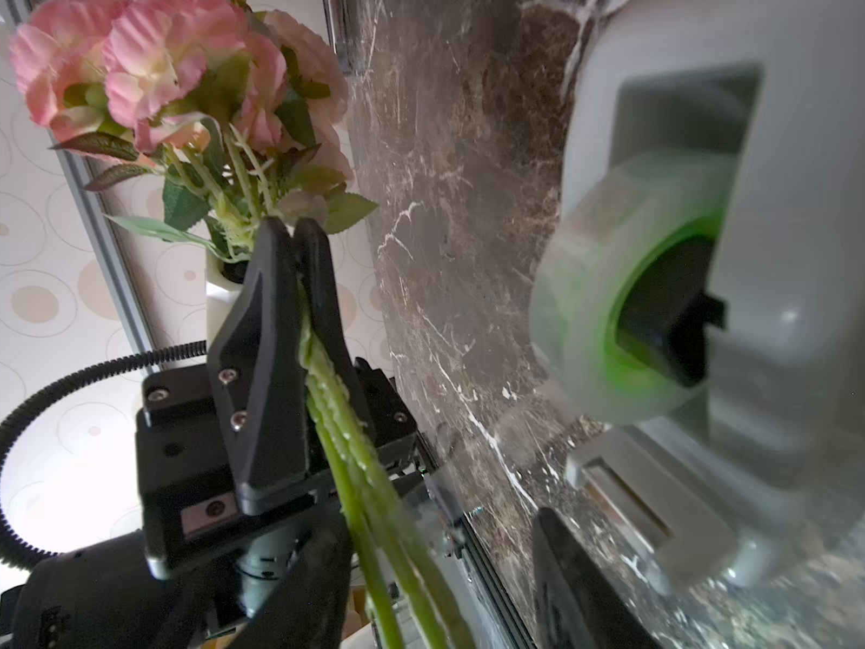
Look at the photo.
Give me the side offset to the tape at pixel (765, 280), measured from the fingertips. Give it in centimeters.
right by 4.3 cm

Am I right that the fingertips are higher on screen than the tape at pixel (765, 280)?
no

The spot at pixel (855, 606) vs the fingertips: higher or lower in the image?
lower

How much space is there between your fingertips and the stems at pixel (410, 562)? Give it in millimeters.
11 mm

